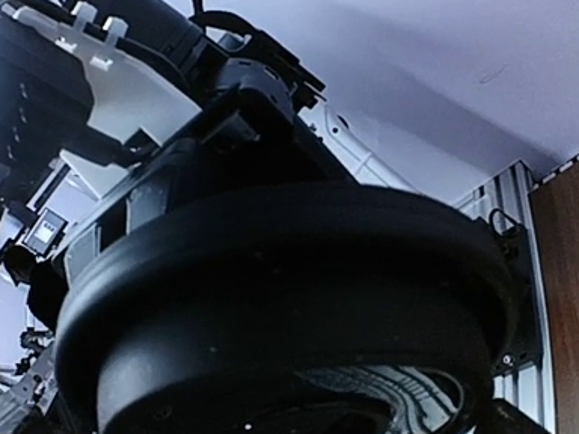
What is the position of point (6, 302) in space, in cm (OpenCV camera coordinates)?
(-184.9, 60.1, 300.2)

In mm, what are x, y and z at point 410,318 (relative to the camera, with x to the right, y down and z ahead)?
(16, 13, 65)

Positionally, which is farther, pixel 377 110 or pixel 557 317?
pixel 377 110

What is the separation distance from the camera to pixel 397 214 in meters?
0.07

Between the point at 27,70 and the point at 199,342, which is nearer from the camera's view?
the point at 199,342

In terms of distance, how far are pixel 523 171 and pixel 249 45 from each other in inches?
21.54

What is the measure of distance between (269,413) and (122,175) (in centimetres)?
11.2

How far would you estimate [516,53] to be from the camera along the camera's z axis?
0.57 meters

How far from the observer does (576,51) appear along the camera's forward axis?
1.750 feet

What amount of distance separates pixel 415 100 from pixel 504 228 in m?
0.21

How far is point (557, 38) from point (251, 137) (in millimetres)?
541

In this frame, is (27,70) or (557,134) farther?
(557,134)

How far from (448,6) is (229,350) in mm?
590

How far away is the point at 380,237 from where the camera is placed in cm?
6.5

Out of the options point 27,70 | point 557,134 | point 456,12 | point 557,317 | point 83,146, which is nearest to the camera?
point 27,70

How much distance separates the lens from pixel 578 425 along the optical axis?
15.76 inches

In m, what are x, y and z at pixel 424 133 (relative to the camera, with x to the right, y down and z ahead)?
(0.193, -0.116, 0.705)

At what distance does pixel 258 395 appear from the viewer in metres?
0.07

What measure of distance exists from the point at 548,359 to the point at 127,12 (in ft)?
1.63

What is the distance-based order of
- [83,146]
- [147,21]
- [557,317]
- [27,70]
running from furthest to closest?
1. [557,317]
2. [147,21]
3. [83,146]
4. [27,70]

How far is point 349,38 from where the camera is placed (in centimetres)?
62.7

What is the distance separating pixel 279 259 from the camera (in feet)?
0.21

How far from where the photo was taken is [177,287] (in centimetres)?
6.6
